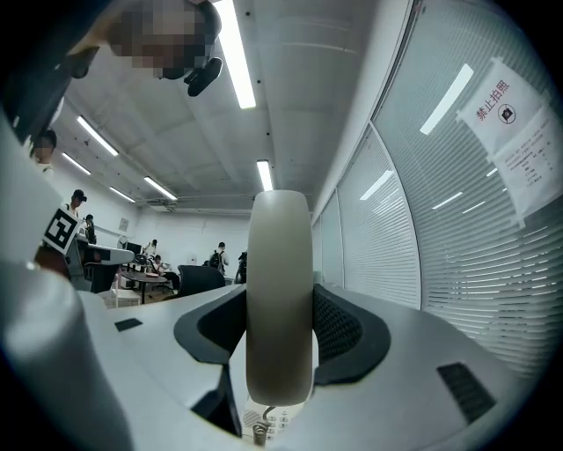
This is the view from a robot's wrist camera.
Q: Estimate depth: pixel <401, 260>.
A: around 64 centimetres
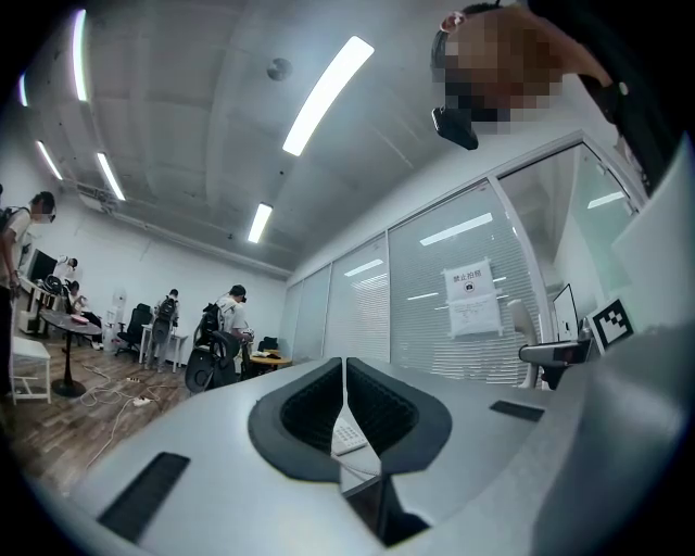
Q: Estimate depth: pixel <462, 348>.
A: around 86 centimetres
